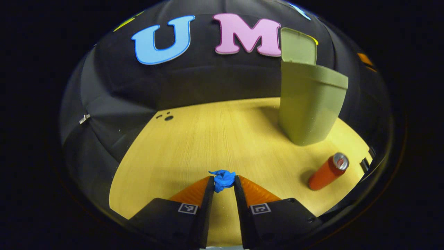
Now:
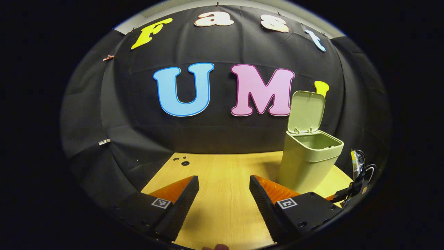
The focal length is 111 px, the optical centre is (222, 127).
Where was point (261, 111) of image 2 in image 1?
[248, 50]
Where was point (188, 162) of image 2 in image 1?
[172, 116]
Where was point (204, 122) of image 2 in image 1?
[185, 65]
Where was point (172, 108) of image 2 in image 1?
[149, 57]
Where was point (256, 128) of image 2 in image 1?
[246, 69]
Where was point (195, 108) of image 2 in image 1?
[174, 52]
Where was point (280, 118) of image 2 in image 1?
[272, 59]
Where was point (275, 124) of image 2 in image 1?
[267, 64]
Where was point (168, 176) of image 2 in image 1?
[149, 136]
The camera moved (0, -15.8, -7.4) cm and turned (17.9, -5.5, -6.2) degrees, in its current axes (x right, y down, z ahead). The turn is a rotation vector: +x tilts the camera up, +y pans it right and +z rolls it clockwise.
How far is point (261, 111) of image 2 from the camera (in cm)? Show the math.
In image 1: (248, 50)
Lens distortion: too large to triangulate
Depth by eye ≈ 56.1 cm
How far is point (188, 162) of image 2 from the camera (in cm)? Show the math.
In image 1: (172, 116)
Lens distortion: too large to triangulate
Depth by eye ≈ 64.4 cm
